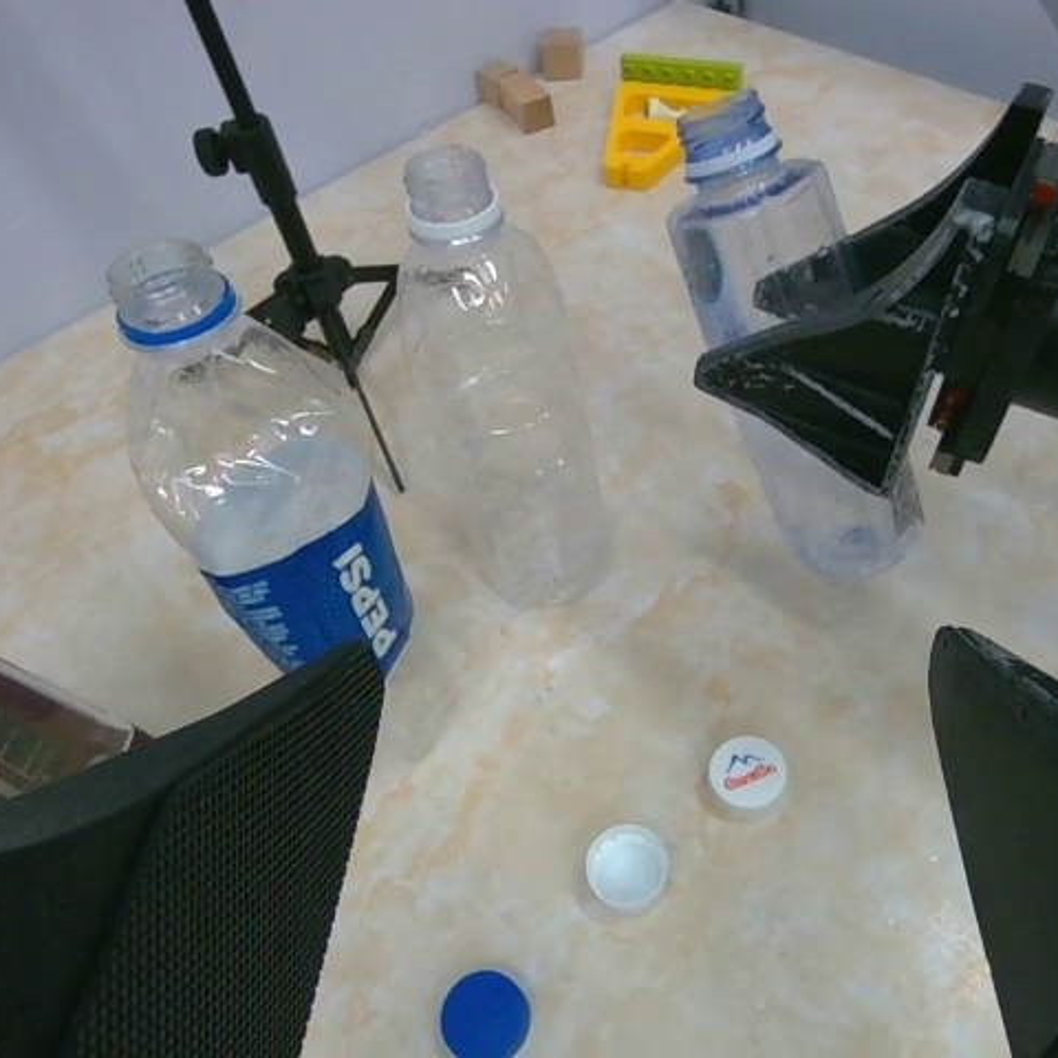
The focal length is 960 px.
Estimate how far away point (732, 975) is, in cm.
34.2
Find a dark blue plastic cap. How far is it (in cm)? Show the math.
Position in the image: (488, 1008)
Endpoints: (441, 1013), (530, 1013)
Size in pixels = 530 − 441 = 89 px
Actual size ≈ 3.1 cm
Depth = focal length × actual size / size in pixels = 960 × 3.1 / 89 = 33.4 cm
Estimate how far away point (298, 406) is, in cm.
27.9
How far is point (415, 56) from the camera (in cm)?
70.9
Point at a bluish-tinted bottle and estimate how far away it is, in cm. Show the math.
Position in the image: (247, 450)
Endpoints: (144, 493), (361, 432)
Size in pixels = √((361 − 144)² + (493 − 432)²) = 225 px
Actual size ≈ 6.4 cm
Depth = focal length × actual size / size in pixels = 960 × 6.4 / 225 = 27.3 cm
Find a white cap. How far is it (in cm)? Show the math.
Position in the image: (748, 772)
Endpoints: (708, 775), (785, 775)
Size in pixels = 785 − 708 = 77 px
Actual size ≈ 3.0 cm
Depth = focal length × actual size / size in pixels = 960 × 3.0 / 77 = 37.4 cm
